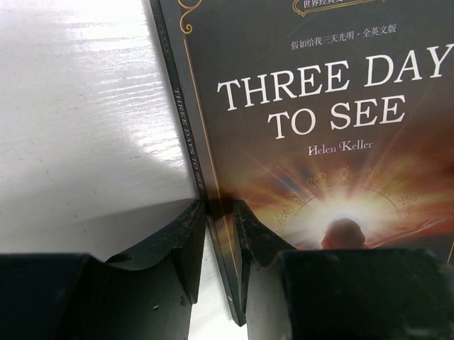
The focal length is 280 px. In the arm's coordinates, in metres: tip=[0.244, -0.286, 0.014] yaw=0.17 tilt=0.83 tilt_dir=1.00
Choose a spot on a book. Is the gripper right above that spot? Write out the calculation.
Book: at (319, 113)
Going straight down, the gripper lands at: (218, 204)
Gap right in the picture ≈ 0.033 m
Gap up in the picture ≈ 0.048 m
Picture right, in the arm's axes = (cos(yaw), sin(yaw)) = (cos(0.17), sin(0.17)) = (0.986, 0.169)
Picture up, in the arm's axes = (-sin(yaw), cos(yaw)) = (-0.169, 0.986)
Move = gap right × picture right + gap up × picture up = 0.033 × (0.986, 0.169) + 0.048 × (-0.169, 0.986) = (0.024, 0.053) m
Target = tip + move = (0.244, -0.286) + (0.024, 0.053) = (0.268, -0.233) m
Length of the move = √(0.024² + 0.053²) = 0.058 m
Lined up (within 0.02 m)? 0.058 ≥ 0.02, so no
